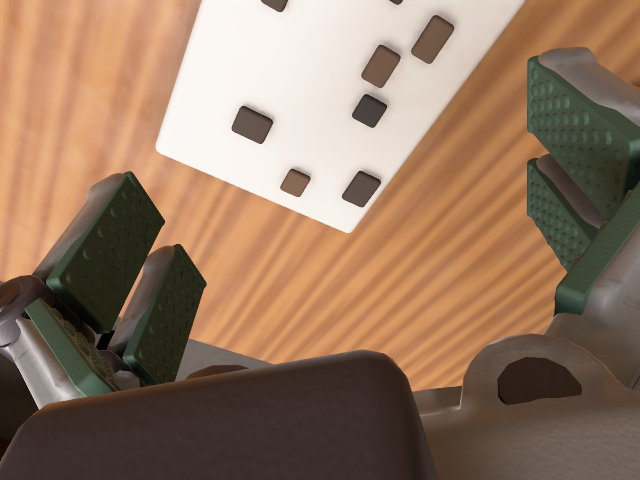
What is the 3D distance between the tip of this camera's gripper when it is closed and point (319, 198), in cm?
23.1

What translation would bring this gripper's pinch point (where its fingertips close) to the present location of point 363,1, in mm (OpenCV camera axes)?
(22, -133, 135)

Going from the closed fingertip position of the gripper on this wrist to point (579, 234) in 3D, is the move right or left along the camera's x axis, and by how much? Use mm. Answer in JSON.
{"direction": "right", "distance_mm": 57}

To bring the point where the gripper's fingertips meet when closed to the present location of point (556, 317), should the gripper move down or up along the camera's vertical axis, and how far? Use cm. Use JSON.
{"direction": "down", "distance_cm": 2.6}

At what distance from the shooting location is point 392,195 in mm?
378

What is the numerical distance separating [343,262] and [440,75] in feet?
0.65

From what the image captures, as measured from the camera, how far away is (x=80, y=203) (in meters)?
0.39

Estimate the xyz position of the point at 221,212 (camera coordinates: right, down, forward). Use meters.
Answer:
(-0.088, -0.025, 0.390)

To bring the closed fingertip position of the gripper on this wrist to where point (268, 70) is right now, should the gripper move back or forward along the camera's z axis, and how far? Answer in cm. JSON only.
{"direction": "forward", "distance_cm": 16.2}

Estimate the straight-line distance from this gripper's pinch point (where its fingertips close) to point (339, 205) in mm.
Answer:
235

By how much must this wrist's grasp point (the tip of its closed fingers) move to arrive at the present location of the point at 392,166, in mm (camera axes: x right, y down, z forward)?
(52, -43, 210)

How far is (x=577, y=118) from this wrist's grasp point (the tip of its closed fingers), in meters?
0.07

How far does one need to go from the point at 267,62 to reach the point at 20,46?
0.17m

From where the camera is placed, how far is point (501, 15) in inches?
10.81

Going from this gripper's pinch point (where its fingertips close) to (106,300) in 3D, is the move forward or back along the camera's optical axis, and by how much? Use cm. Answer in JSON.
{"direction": "back", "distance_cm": 2.6}

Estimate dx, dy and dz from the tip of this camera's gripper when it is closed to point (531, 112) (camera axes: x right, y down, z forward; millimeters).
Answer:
(51, -19, -21)

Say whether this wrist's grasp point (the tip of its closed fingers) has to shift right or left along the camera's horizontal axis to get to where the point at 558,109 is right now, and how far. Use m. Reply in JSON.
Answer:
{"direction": "right", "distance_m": 0.049}

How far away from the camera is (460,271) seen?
0.44 meters

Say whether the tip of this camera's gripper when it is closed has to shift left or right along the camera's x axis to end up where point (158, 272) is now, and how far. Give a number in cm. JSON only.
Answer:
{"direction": "left", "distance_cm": 5.6}

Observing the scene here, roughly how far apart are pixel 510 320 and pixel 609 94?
445 millimetres
